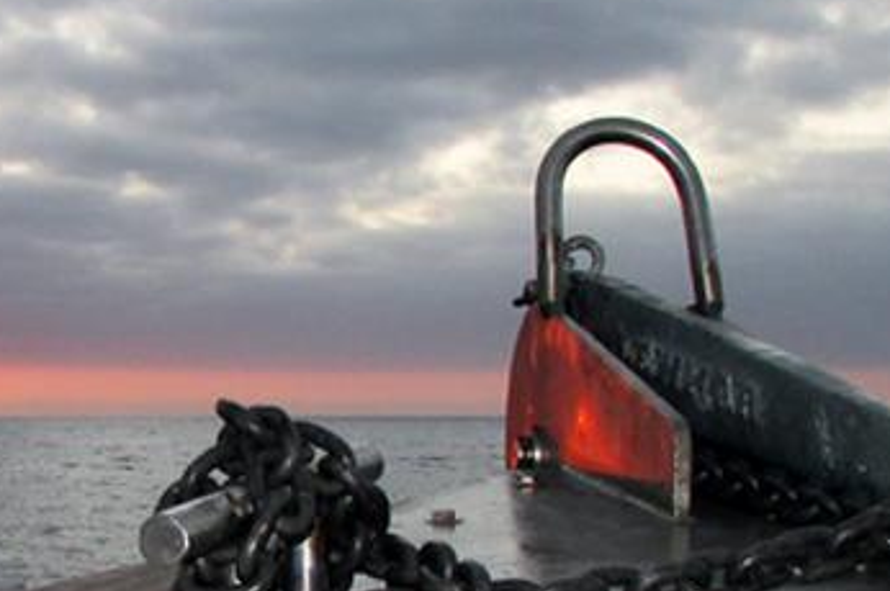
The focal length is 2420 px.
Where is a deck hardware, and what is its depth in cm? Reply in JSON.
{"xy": [677, 176], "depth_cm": 157.2}
